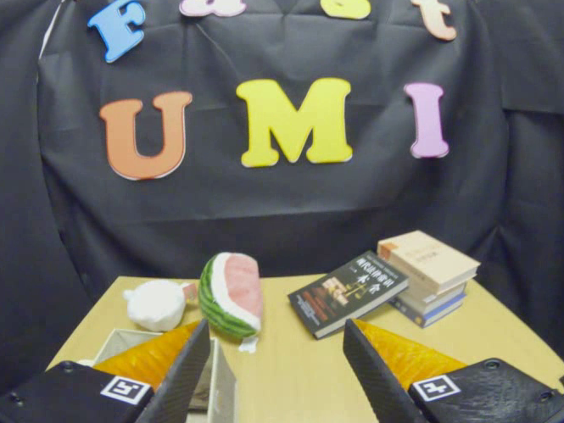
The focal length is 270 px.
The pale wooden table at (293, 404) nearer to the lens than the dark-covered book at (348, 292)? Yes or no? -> yes
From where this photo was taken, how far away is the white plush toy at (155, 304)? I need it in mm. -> 534 mm
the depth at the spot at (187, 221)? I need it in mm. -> 864 mm
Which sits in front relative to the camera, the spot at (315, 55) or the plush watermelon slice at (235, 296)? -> the plush watermelon slice at (235, 296)
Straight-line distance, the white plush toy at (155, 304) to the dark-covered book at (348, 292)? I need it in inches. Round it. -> 17 in
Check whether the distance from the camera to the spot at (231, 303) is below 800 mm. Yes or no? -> yes
